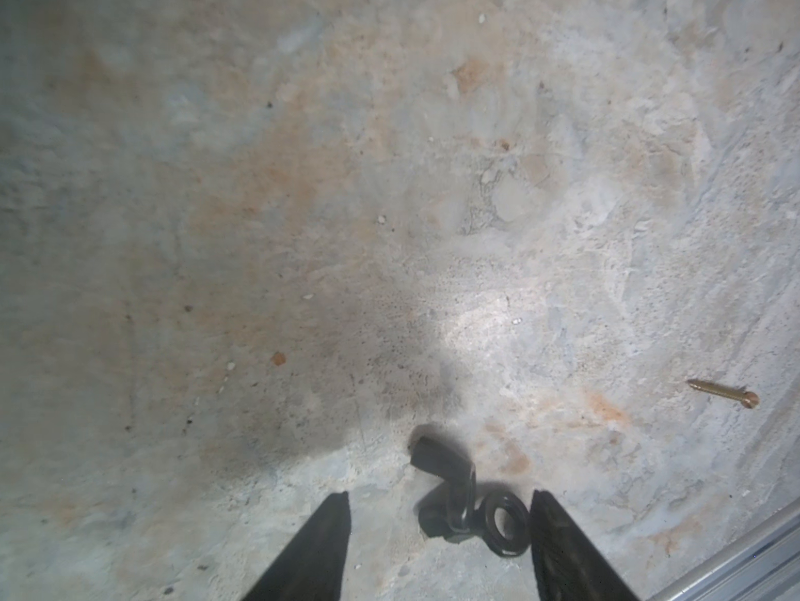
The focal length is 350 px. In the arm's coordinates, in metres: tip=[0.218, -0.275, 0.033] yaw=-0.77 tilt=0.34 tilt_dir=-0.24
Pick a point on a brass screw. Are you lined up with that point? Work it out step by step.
Brass screw: at (748, 397)
Spot straight below the gripper: (414, 447)
Offset right in the picture ≈ 0.160 m
Offset up in the picture ≈ -0.009 m (measured parallel to the ground, though from here the point appears above the landing spot)
Picture right, in the arm's axes = (cos(yaw), sin(yaw)) = (cos(-0.77), sin(-0.77)) = (0.718, -0.696)
Picture up, in the arm's axes = (-sin(yaw), cos(yaw)) = (0.696, 0.718)
Move = offset right × picture right + offset up × picture up = 0.160 × (0.718, -0.696) + (-0.009) × (0.696, 0.718) = (0.109, -0.118) m
Goal = tip + move = (0.218, -0.275) + (0.109, -0.118) = (0.327, -0.393) m
Length of the move = √(0.109² + (-0.118)²) = 0.161 m
Lined up (within 0.02 m)? 0.161 ≥ 0.02, so no
